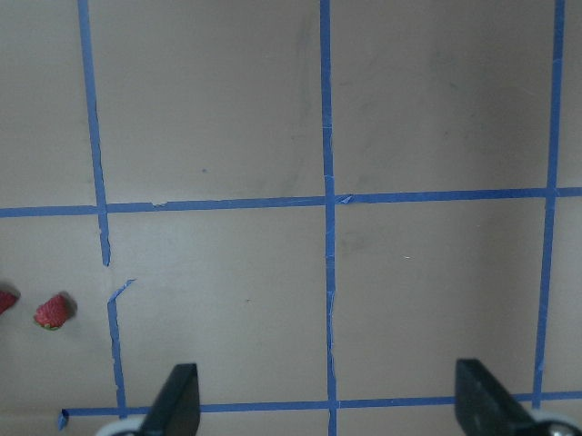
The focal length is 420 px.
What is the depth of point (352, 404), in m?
0.486
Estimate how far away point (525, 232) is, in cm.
45.6
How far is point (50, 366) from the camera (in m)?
0.479
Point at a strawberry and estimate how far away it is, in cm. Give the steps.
Location: (51, 315)
Edges: (46, 302), (63, 323)
Size in pixels = sqrt((63 - 46)^2 + (323 - 302)^2) = 27 px
Actual size: about 2.9 cm
Distance = focal length * actual size / size in pixels = 420 * 2.9 / 27 = 45.1 cm
